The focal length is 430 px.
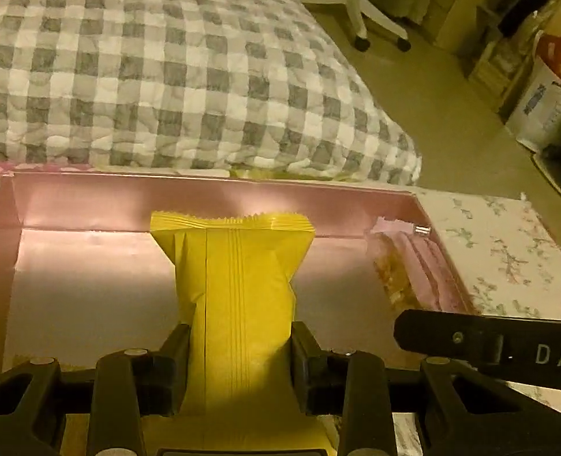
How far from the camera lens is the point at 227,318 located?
134 mm

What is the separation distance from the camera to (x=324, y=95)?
0.322m

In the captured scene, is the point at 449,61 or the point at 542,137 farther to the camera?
the point at 449,61

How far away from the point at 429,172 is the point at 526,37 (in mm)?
887

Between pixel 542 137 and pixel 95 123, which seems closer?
pixel 95 123

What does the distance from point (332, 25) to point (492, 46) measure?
73.3 cm

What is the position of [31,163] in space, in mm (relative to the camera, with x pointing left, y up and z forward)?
(168, 45, 255)

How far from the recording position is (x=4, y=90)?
8.92 inches

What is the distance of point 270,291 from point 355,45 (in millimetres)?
1555

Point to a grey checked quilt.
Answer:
(81, 74)

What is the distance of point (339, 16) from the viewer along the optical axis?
165.8 cm

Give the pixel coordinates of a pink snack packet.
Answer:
[416,262]

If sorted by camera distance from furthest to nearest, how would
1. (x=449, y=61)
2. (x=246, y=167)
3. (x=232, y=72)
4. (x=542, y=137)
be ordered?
(x=449, y=61) → (x=542, y=137) → (x=246, y=167) → (x=232, y=72)

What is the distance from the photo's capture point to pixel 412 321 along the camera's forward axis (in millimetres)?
149

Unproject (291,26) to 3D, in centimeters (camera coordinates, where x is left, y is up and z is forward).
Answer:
(-1.3, 18.1, 35.7)

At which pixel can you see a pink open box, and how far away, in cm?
(186, 195), 23.4 cm

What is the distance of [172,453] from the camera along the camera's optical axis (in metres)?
0.061

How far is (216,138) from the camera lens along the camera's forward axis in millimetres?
296

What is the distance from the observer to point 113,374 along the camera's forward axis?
84 millimetres

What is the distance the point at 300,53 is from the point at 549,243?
1.077 feet

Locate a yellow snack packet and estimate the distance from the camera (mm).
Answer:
(235, 280), 142 mm
